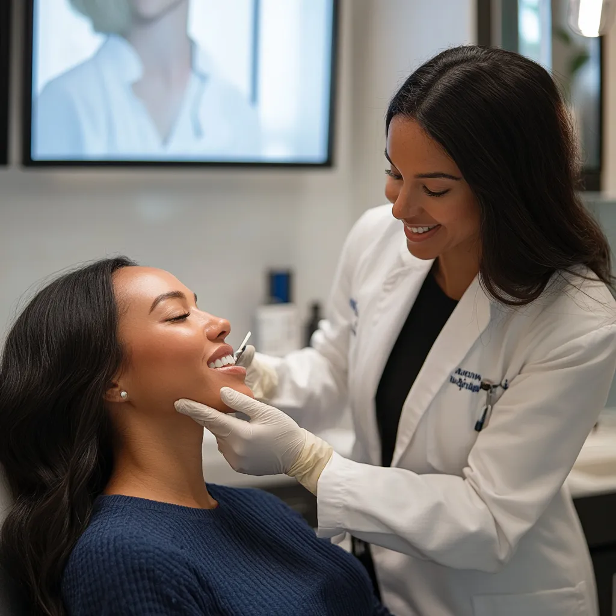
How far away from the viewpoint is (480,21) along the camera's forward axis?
1.88 metres

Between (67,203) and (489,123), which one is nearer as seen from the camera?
(489,123)

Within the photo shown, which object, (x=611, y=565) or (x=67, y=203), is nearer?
(x=611, y=565)

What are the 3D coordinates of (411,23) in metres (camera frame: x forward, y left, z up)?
(2.14, -0.29, 0.79)

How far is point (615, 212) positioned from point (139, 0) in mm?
1360

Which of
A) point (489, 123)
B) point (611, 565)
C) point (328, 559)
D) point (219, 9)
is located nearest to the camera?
point (489, 123)

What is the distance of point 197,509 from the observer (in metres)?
1.25

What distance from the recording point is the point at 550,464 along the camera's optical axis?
1.21m

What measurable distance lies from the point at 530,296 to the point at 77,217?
56.0 inches

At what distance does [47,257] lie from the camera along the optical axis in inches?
85.4

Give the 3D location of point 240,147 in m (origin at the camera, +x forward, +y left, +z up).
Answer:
(2.23, 0.19, 0.46)

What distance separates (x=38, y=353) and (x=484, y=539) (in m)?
0.76

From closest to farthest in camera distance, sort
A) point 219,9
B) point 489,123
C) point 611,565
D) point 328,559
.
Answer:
point 489,123, point 328,559, point 611,565, point 219,9

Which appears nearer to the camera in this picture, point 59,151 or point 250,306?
point 59,151

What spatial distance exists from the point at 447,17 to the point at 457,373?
1081mm

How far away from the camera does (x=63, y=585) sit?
1.07 m

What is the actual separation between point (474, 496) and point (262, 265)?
4.37 feet

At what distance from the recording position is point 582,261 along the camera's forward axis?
4.08 feet

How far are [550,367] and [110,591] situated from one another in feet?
2.35

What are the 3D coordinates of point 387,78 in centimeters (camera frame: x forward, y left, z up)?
(227, -23, 68)

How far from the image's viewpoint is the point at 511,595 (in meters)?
1.33

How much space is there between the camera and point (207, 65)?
2127 millimetres

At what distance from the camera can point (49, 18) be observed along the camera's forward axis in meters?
1.93
